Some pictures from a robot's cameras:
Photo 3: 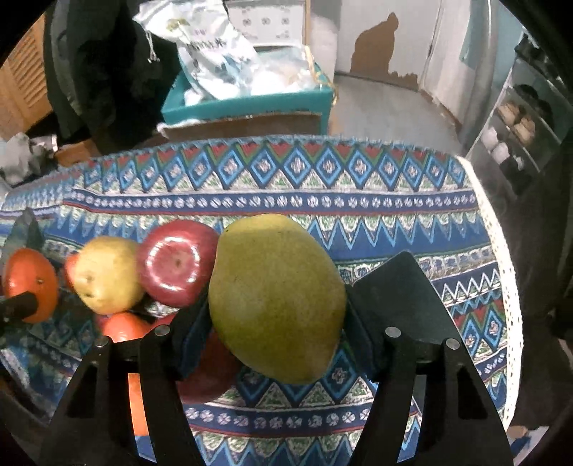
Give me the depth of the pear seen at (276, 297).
Approx. 7.5 centimeters
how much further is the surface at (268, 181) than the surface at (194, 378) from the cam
Approx. 12.6 centimeters
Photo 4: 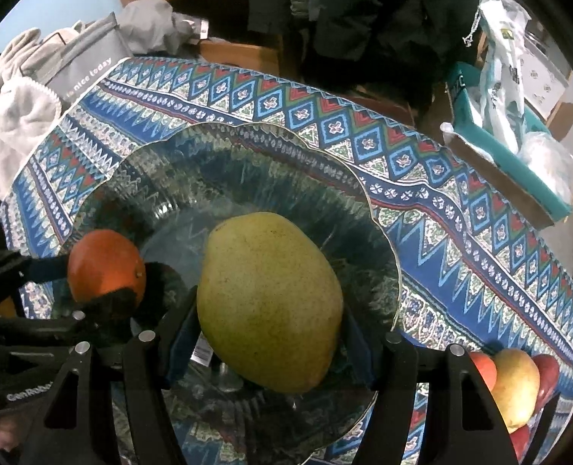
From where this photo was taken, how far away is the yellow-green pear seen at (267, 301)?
Approx. 7.6 centimeters
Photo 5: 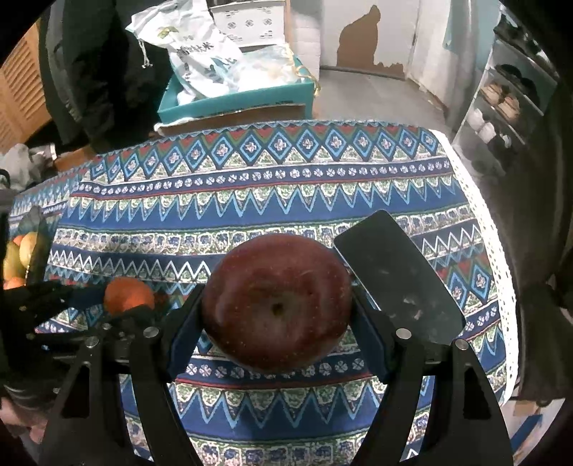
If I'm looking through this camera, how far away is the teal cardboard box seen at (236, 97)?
Approx. 39.1 centimeters
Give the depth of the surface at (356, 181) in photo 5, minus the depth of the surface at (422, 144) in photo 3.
-61.9 centimeters
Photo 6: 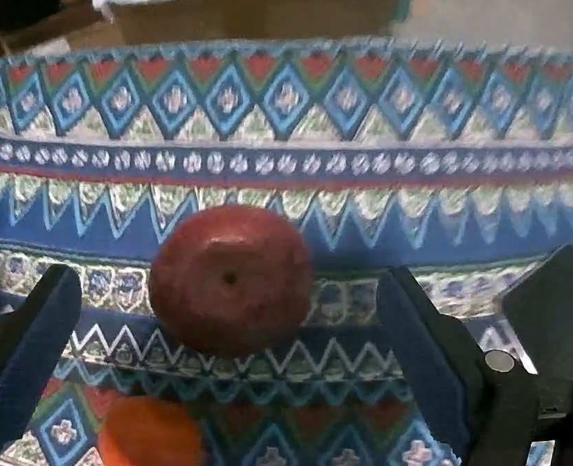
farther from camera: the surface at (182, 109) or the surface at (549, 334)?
The surface at (182, 109)
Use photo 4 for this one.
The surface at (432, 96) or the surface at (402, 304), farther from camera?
The surface at (432, 96)
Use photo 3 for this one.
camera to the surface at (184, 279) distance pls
Approx. 13.8 centimeters
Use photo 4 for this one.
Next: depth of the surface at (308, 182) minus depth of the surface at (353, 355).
Approx. 11.4 centimeters
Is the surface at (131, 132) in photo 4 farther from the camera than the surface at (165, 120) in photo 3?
No
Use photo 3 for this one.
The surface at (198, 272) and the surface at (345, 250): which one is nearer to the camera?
The surface at (198, 272)
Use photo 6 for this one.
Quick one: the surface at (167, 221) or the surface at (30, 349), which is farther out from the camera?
The surface at (167, 221)
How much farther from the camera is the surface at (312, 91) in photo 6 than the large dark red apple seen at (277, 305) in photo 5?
16.9 centimeters
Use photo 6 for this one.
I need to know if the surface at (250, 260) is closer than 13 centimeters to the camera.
No
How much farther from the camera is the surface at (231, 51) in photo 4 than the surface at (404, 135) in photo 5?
33.2 centimeters
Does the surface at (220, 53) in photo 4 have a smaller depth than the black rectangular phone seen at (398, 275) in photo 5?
No
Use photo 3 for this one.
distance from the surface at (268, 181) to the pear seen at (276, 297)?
Approx. 17.3 centimeters
